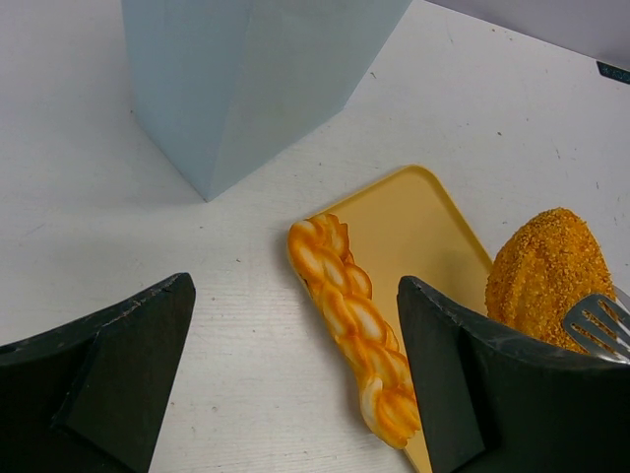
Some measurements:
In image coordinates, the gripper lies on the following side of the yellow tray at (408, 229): left.
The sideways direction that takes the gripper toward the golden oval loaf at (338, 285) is right.
